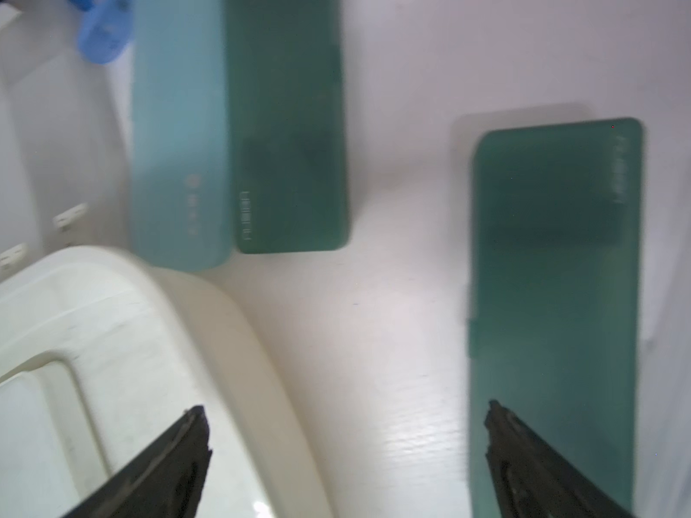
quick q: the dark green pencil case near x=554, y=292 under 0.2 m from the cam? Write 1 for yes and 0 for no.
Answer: 1
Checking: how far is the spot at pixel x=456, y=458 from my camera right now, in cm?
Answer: 17.4
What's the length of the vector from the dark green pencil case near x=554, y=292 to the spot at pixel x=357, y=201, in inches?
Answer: 4.4
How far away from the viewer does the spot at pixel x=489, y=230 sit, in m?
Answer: 0.145
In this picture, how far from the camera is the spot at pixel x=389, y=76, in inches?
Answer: 6.8
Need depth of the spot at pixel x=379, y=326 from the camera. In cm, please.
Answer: 18.0
